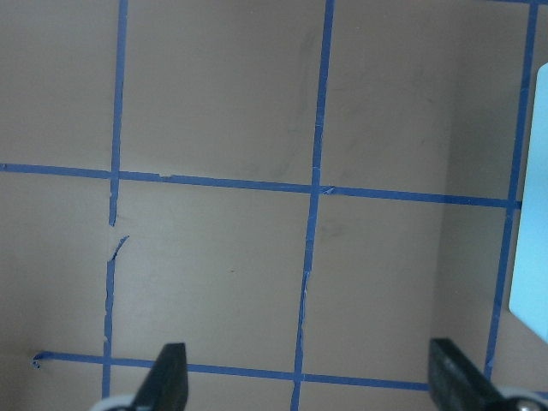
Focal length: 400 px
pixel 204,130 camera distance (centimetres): 48.2
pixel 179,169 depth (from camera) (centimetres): 48.7
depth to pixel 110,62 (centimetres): 47.6
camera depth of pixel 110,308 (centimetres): 50.6
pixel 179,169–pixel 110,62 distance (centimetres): 15.1
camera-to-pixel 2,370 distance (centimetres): 51.8
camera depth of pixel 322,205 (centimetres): 48.8
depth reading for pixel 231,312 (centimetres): 50.3
